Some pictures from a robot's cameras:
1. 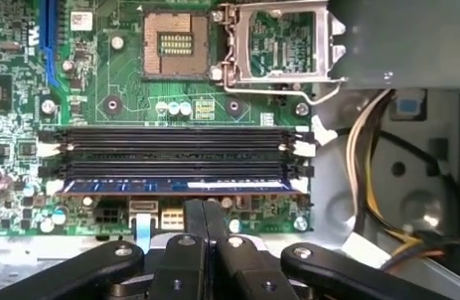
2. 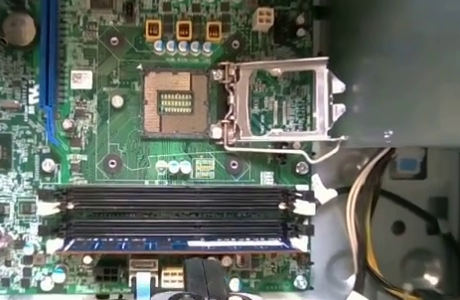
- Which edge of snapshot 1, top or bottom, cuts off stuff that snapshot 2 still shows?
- Top
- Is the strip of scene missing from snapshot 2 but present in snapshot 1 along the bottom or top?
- Bottom
